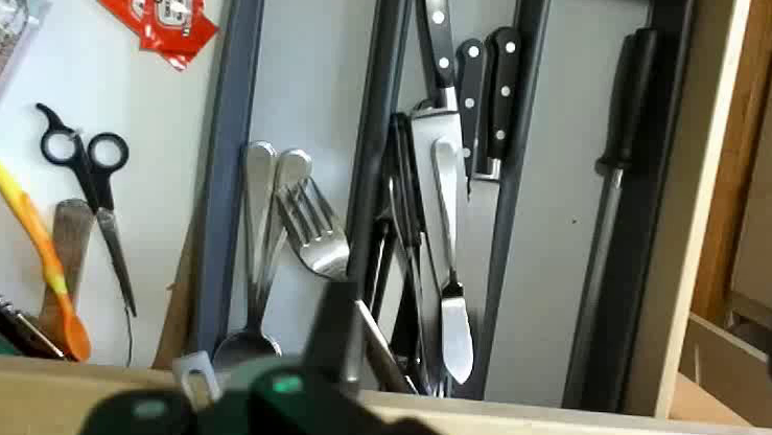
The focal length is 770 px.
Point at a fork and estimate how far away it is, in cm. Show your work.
Location: (319, 243)
Opposite edges: (291, 244), (336, 221)
Apparent size = sqrt((336 - 291)^2 + (244 - 221)^2) = 51 px
Actual size ≈ 4.0 cm
Depth = focal length * actual size / apparent size = 770 * 4.0 / 51 = 60.4 cm
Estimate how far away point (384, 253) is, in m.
0.602
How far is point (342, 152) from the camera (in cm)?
59.7
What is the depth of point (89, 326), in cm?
59.7
